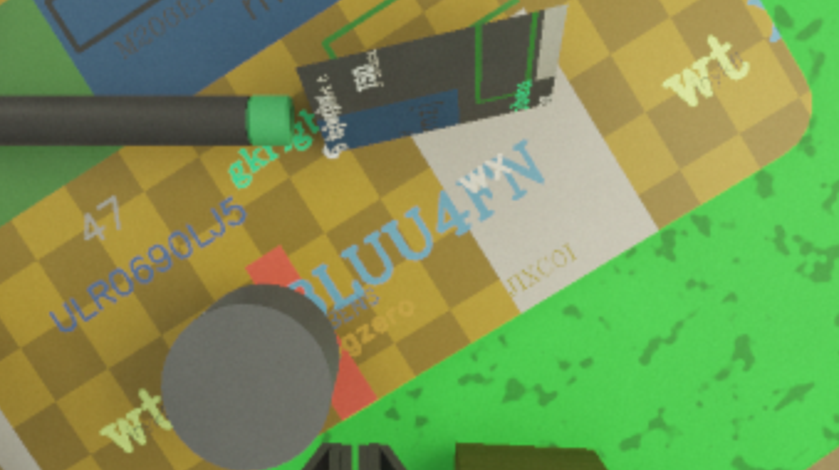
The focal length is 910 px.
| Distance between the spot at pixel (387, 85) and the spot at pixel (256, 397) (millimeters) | 88 millimeters |
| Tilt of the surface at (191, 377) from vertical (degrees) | 90° |
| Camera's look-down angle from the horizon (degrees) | 84° |
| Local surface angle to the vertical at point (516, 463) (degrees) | 0° |
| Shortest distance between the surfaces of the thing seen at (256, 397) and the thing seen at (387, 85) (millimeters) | 41 millimeters |
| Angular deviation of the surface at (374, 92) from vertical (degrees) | 24° |
